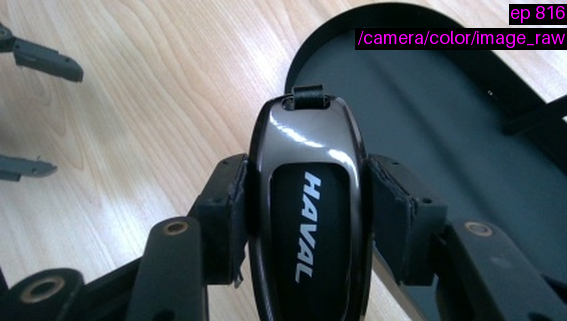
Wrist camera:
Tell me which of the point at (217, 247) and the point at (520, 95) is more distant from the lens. The point at (520, 95)
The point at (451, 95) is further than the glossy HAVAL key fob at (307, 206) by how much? 15.2 cm
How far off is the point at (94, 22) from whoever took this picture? 28.5 cm
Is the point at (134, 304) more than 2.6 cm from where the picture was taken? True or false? True
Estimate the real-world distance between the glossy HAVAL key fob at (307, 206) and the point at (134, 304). 4.8 cm
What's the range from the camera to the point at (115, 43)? 27.8 cm
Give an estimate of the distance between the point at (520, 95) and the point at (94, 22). 37.6 cm
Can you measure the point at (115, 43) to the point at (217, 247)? 28.7 cm
